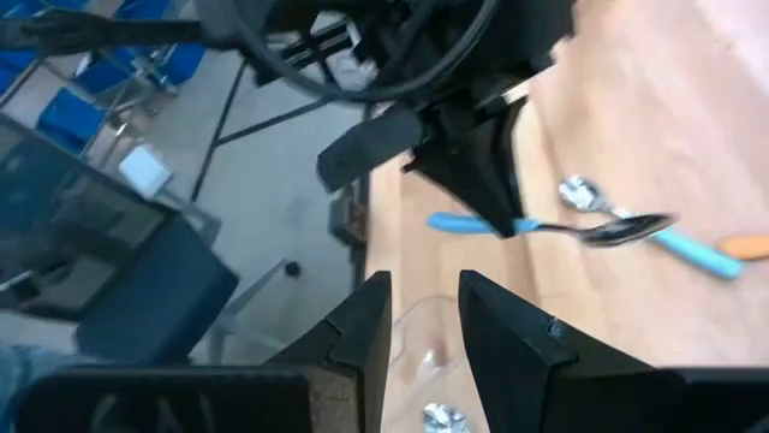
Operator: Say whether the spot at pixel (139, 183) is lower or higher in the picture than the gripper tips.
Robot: Higher.
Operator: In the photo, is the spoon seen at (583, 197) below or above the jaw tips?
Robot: Above.
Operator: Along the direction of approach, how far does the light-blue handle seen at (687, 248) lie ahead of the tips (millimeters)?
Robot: 194 mm.
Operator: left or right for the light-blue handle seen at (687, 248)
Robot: Right.
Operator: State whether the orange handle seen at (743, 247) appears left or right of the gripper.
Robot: Right.
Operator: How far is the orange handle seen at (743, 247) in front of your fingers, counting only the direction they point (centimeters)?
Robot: 18.2 cm.
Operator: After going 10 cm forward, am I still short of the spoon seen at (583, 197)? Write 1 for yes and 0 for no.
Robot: 1
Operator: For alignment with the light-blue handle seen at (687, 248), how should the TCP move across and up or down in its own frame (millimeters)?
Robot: 238 mm to the right / 78 mm down.
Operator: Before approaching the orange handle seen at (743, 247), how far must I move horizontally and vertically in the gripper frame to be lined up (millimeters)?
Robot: 272 mm to the right / 72 mm down.
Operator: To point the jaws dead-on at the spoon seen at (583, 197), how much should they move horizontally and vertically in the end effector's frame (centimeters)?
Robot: 18.3 cm to the right / 5.8 cm down.
